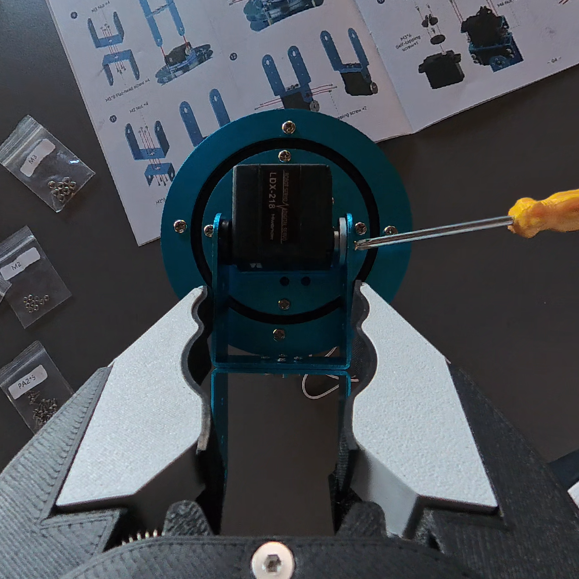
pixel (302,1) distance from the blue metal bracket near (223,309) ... 23.1 centimeters
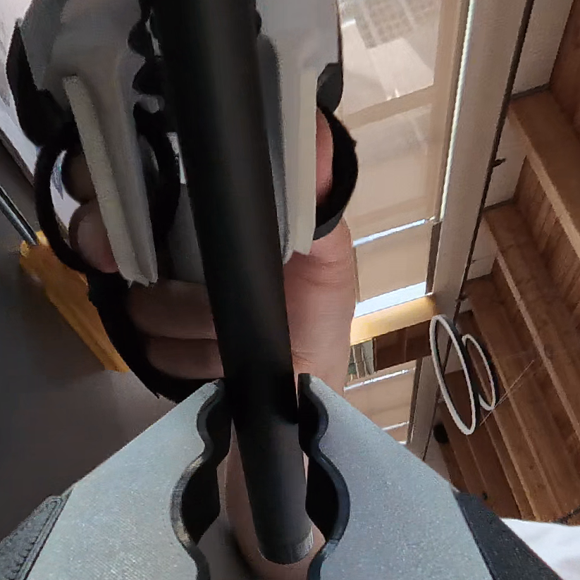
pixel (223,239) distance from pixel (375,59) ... 458.5 centimeters
